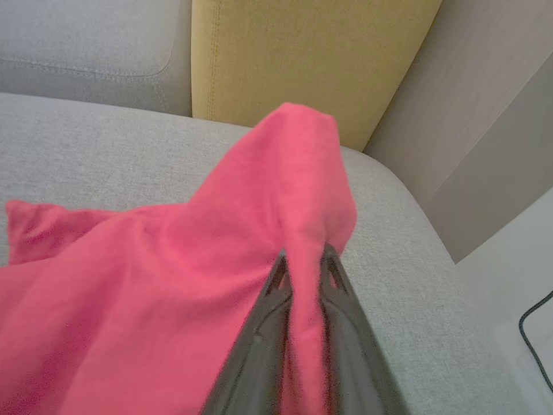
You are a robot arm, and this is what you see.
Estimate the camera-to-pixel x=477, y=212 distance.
around 45.1 centimeters

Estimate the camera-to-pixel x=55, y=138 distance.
around 25.3 centimeters

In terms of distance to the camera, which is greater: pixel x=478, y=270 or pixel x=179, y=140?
pixel x=478, y=270

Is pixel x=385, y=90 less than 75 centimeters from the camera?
yes

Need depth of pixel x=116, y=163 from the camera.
around 24.8 centimeters

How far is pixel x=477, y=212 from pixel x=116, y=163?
around 51.6 centimeters

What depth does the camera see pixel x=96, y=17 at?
around 47.7 centimeters

